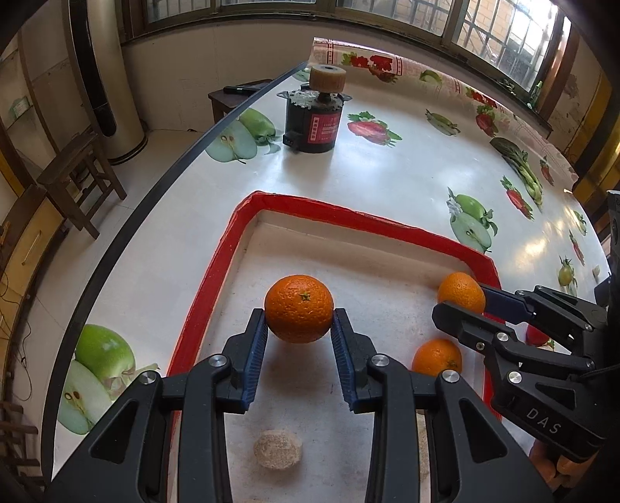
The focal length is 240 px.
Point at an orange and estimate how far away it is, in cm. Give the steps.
Position in the image: (298, 304)
Edges: (264, 308), (333, 308)
Apparent span = 333 - 264 = 69 px
True span: about 3.3 cm
Depth = focal length * true span / apparent span = 240 * 3.3 / 69 = 11.5 cm
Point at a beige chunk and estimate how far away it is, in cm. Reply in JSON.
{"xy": [276, 447], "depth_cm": 9.0}
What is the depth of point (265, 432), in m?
0.096
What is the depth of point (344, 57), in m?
0.302
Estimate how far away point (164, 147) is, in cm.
142.0
